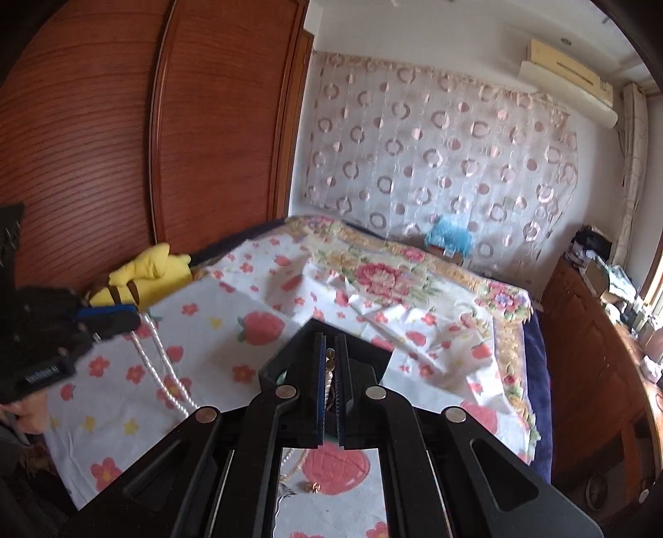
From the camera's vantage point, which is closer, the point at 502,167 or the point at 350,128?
the point at 502,167

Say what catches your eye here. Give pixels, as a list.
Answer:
- gold chain necklace (330, 373)

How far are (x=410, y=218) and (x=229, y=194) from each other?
57.57 inches

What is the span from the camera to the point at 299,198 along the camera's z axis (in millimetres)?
2384

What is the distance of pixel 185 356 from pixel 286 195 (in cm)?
222.7

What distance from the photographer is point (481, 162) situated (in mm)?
1531

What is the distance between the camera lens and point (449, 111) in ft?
4.80

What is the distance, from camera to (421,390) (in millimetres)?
342

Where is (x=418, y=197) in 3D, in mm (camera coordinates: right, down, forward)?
(706, -654, 1897)

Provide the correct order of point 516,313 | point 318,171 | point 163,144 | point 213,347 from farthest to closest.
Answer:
point 318,171 > point 516,313 > point 163,144 > point 213,347

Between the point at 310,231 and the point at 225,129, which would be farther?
the point at 310,231

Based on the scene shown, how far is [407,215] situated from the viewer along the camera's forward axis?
2001mm

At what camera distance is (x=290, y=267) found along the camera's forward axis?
40.39 inches

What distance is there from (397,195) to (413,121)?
640 millimetres

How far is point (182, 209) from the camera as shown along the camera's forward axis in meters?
0.87

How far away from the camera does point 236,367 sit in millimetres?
336

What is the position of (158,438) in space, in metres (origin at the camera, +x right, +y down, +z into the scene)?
(-0.210, 0.195, 0.212)

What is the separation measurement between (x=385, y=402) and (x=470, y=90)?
216.0cm
